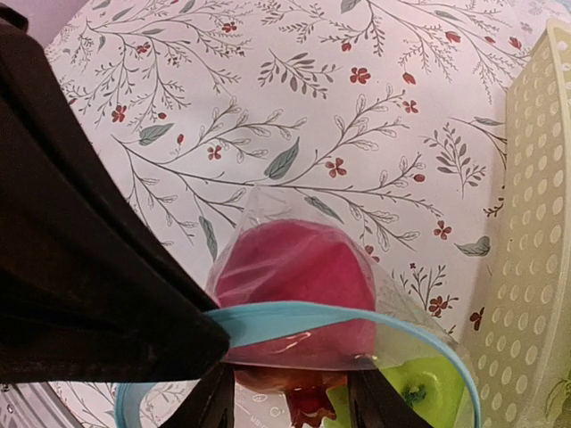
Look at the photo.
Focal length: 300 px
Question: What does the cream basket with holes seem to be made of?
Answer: It seems to be made of plastic.

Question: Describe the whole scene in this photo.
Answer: A dark gripper part reaches in from the left over a white surface patterned with grey leaves and small red flowers. Below it is a clear container with a light blue rim, holding something pinkish-red and something green. A cream-coloured basket with rows of holes stands on the right.

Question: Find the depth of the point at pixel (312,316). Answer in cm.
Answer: 6cm

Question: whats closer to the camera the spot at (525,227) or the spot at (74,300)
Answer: the spot at (74,300)

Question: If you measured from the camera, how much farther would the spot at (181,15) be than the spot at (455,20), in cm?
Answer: 4cm

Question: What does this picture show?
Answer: It shows a gripper above a clear, blue-rimmed container with colourful items in it, on a floral-patterned surface beside a cream basket.

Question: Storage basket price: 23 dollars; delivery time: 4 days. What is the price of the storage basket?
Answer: 23 dollars

